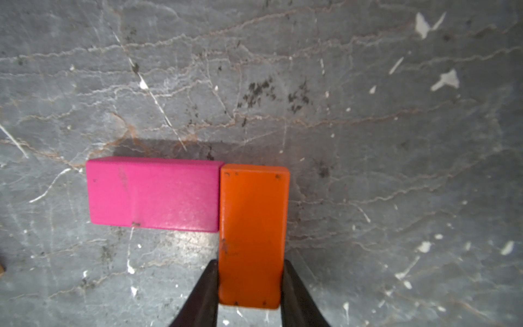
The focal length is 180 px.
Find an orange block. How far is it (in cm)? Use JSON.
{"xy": [253, 186], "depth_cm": 7.7}
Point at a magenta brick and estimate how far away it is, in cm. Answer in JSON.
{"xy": [144, 192], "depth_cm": 8.0}
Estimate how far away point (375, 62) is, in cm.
8.1
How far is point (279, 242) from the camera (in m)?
0.08
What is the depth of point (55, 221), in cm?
10.3
